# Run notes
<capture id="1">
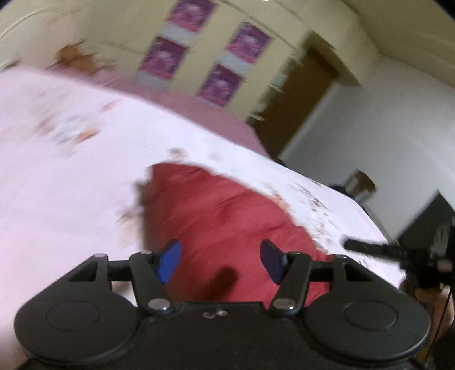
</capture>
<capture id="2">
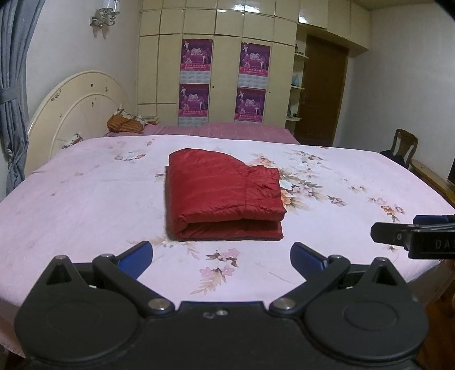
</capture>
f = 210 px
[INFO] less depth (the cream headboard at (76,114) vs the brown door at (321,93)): The cream headboard
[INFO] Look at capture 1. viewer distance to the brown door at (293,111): 11 ft
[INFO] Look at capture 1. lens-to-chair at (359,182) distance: 8 ft
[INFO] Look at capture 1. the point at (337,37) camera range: 7 ft
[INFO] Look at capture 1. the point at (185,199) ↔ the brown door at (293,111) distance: 12 ft
